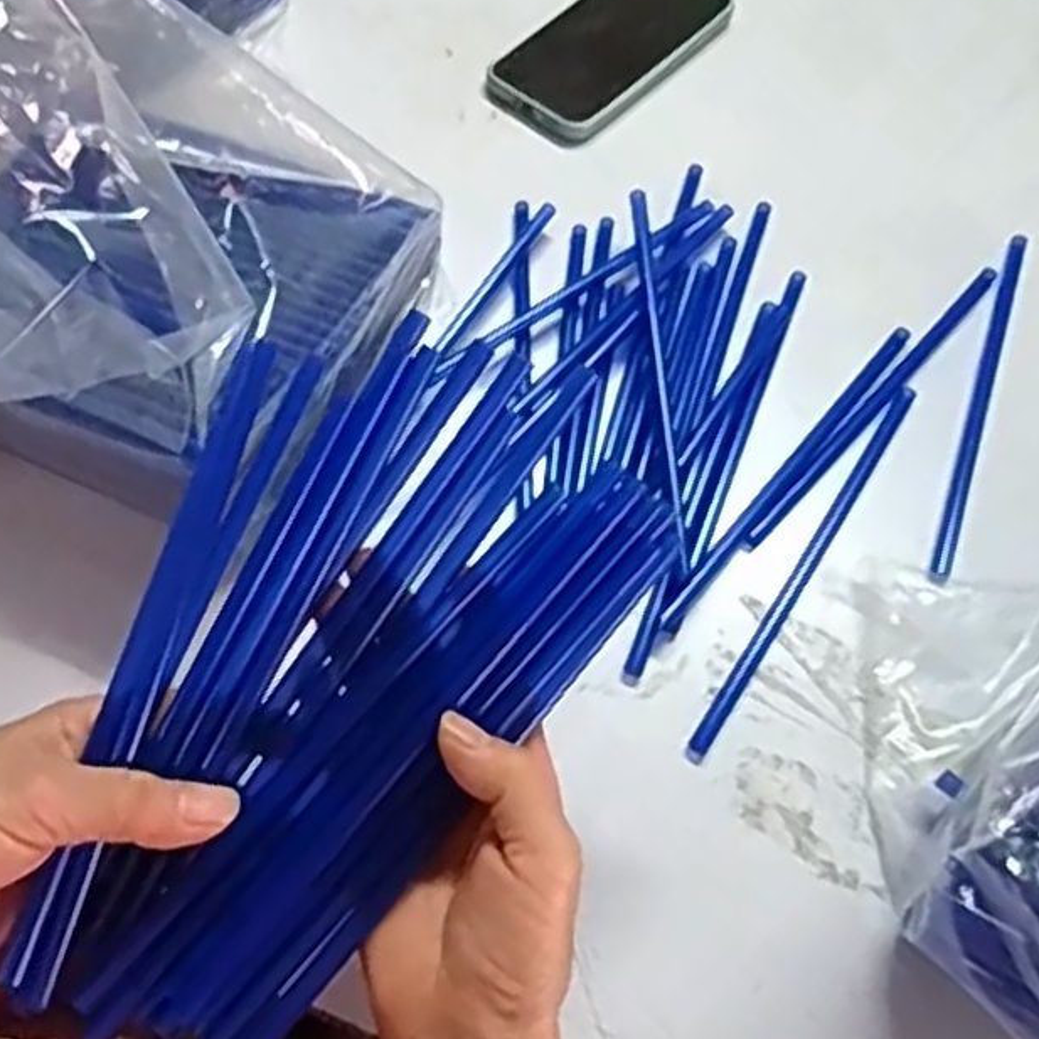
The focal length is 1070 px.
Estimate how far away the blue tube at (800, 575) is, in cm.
49.0
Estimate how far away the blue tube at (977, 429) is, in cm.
53.1
